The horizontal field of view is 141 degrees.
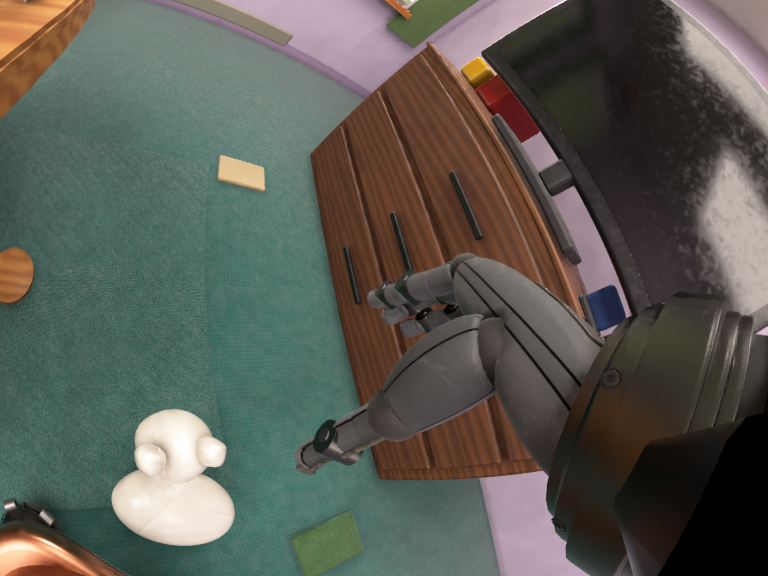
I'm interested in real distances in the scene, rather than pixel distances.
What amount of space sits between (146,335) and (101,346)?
143mm

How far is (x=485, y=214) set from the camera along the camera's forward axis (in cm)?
84.9

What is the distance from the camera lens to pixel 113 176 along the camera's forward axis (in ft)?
2.386

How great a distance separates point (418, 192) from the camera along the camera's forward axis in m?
1.020

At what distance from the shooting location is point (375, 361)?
1091mm

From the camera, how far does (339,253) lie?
4.161 feet

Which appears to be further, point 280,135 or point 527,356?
point 280,135

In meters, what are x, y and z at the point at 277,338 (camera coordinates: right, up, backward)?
(-0.367, -0.174, -1.028)

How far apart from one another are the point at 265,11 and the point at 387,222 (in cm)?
184.5

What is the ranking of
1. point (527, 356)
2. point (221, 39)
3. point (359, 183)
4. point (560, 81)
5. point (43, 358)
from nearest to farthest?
1. point (527, 356)
2. point (43, 358)
3. point (560, 81)
4. point (359, 183)
5. point (221, 39)

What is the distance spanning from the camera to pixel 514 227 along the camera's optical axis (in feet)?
2.584

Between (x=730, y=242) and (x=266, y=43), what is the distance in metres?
2.686

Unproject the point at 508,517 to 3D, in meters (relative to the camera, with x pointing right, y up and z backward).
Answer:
(0.712, -1.313, -1.356)

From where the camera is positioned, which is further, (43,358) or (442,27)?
(442,27)

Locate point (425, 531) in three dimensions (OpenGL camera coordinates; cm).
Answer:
(18.6, -109.0, -109.7)

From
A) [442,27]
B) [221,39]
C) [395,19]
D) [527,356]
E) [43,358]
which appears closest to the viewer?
[527,356]

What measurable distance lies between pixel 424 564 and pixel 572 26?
2.257 m

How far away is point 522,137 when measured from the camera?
1338mm

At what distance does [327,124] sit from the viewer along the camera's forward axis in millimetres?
1814

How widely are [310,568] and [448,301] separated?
1070mm

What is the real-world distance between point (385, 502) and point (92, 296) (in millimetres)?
1238

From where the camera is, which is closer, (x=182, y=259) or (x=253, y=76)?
(x=182, y=259)

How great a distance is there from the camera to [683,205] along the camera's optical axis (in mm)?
536
